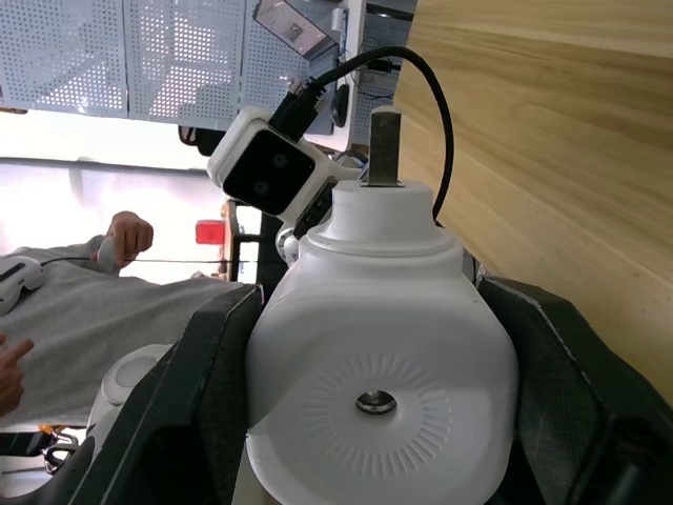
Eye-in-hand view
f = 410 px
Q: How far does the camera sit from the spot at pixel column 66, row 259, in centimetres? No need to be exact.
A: 92
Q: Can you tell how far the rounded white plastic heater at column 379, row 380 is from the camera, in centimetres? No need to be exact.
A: 8
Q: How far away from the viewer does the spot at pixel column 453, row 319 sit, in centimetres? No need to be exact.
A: 8
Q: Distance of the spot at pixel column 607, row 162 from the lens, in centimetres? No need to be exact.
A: 35
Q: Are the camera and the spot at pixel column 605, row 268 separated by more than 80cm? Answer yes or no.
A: no
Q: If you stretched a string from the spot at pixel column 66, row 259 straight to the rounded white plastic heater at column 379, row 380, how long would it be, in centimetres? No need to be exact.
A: 105
